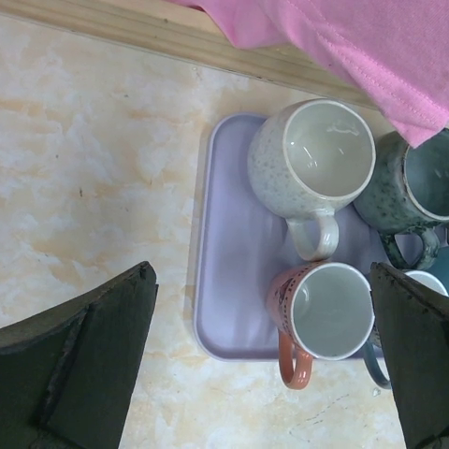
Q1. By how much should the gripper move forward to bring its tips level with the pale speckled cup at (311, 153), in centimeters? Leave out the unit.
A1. 18.6

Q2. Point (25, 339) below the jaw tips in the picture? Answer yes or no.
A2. Yes

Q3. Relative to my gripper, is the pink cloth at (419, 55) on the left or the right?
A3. right

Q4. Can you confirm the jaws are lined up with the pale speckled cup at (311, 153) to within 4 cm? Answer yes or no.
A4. No

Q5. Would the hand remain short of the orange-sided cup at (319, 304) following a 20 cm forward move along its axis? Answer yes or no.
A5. No

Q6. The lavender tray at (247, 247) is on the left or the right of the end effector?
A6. left

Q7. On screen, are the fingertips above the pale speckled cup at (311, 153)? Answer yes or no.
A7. No

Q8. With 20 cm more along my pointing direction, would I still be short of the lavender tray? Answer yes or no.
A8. No

